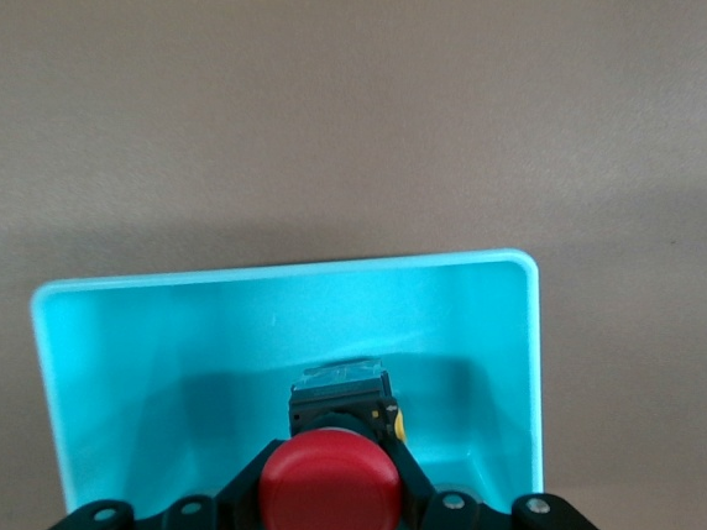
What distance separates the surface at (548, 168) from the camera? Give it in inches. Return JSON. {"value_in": 7.7}
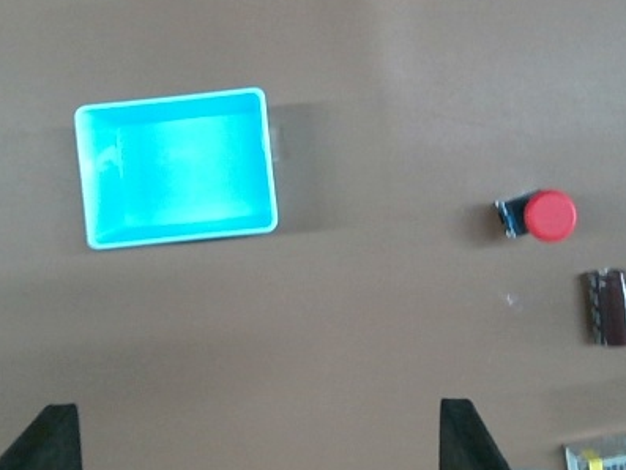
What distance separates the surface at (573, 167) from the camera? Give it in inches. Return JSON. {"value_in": 20.8}
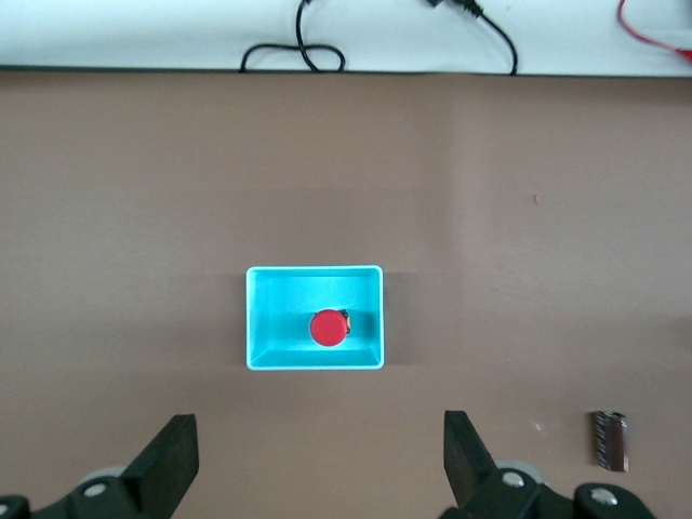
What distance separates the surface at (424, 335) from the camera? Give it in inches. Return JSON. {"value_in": 20.0}
